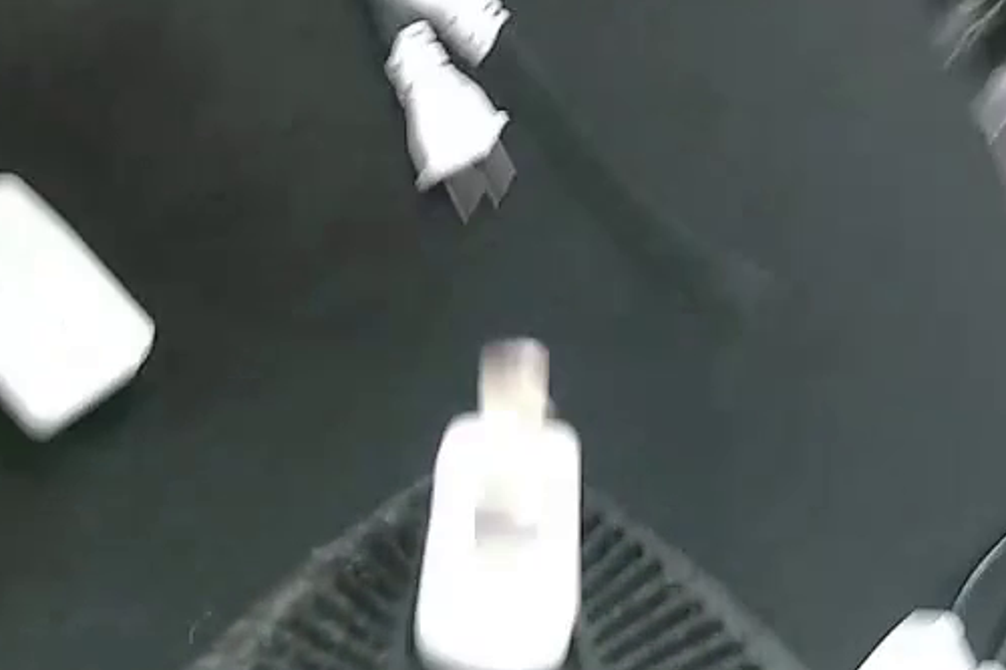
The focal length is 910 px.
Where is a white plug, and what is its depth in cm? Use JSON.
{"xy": [504, 570], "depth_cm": 10.2}
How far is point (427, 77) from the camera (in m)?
0.271
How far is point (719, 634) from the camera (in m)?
0.093
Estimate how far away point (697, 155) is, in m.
0.334
